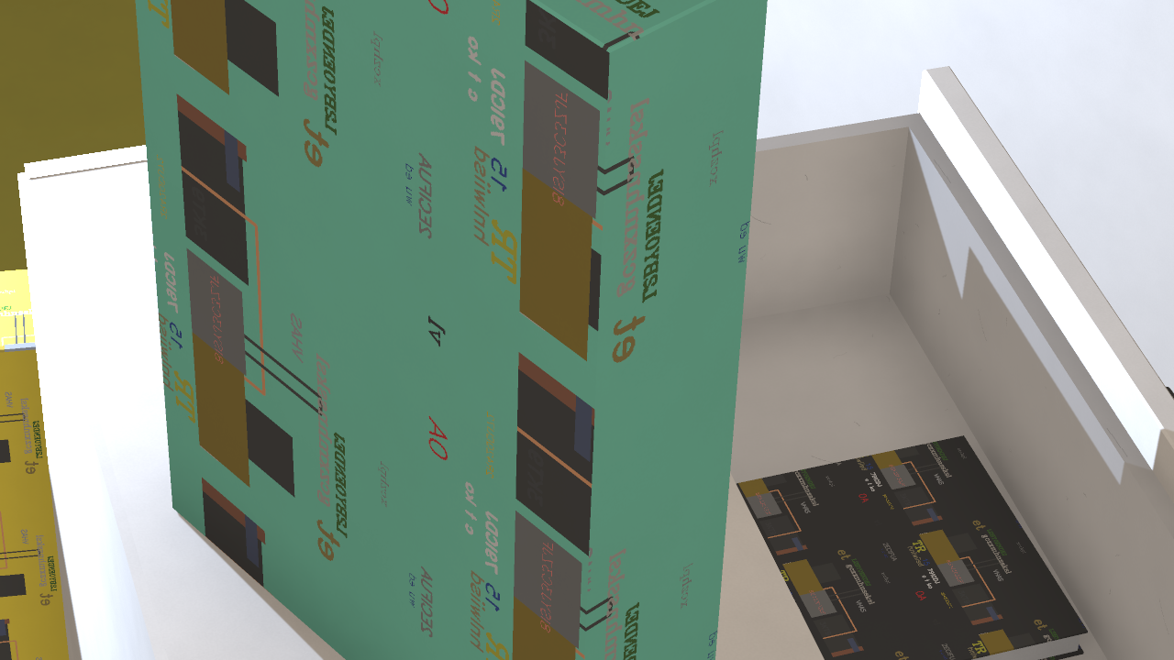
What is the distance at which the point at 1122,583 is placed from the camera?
1.192 metres

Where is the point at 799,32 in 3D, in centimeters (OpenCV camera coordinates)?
(11.6, -16.2, 173.9)

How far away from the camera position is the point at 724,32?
2.656ft

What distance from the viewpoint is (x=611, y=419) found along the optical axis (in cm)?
86.4

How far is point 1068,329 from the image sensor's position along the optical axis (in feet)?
4.005

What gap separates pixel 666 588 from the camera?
928mm

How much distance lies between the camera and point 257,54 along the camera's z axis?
91.3 centimetres

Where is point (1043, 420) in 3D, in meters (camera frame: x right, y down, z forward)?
(0.177, 0.035, 1.240)

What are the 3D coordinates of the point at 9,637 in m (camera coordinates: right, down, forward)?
(-0.258, 0.138, 1.428)

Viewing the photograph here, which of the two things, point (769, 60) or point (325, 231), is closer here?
point (325, 231)

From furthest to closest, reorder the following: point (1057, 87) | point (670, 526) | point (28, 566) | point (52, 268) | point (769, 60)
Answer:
1. point (769, 60)
2. point (1057, 87)
3. point (28, 566)
4. point (52, 268)
5. point (670, 526)

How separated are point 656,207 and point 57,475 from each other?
0.527m

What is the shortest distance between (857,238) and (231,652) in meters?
0.419

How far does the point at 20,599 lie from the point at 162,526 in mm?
352

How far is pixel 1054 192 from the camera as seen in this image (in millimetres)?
1645

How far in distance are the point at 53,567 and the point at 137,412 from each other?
298 mm

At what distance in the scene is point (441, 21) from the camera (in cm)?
83.3

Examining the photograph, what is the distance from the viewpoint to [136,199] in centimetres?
122.1

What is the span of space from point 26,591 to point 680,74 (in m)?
0.688

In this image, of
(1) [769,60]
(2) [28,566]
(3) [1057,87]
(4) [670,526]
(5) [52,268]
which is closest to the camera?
(4) [670,526]

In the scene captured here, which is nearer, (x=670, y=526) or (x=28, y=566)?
(x=670, y=526)

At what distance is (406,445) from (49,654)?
541 millimetres
